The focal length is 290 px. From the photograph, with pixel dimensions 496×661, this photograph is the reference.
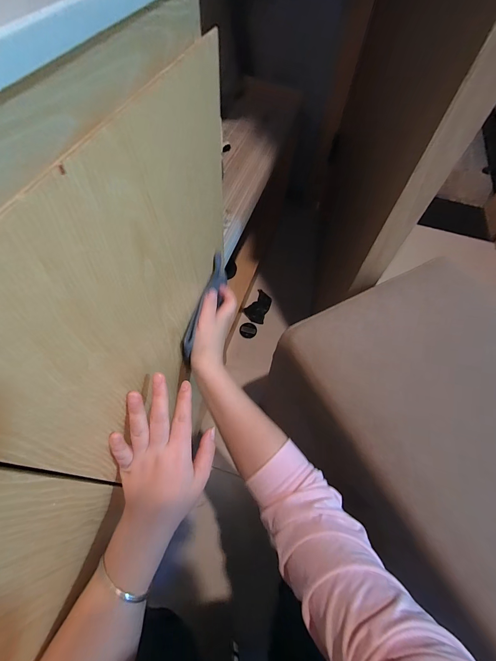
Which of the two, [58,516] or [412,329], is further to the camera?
[412,329]

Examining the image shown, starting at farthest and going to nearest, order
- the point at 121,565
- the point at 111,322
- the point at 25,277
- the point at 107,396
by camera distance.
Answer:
the point at 121,565
the point at 107,396
the point at 111,322
the point at 25,277

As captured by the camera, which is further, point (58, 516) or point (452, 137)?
point (452, 137)

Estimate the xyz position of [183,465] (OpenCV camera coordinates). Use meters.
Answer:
(-0.070, 0.145, 0.317)

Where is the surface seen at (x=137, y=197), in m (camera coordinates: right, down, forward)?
(-0.082, -0.098, 0.216)

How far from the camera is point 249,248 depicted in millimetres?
1076

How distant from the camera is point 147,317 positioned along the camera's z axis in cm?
29.2

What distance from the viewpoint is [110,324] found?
0.23 meters

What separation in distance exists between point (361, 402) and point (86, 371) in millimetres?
375

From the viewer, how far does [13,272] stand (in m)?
0.14

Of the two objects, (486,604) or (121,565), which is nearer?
(121,565)

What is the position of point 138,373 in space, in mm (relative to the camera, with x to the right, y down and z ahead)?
(-115, 45, 309)

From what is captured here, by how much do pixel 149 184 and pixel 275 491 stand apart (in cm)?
36.6

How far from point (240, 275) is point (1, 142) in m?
0.90

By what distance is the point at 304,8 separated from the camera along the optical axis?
91.6 centimetres

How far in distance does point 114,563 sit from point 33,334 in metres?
0.27

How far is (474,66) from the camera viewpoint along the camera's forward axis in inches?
12.49

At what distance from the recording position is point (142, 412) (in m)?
0.30

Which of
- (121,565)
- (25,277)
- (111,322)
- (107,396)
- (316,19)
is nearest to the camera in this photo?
(25,277)

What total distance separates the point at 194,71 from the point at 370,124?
3.543 feet

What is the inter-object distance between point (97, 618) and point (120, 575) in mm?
37

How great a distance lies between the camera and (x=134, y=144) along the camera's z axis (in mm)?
196

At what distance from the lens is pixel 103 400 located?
0.26 metres
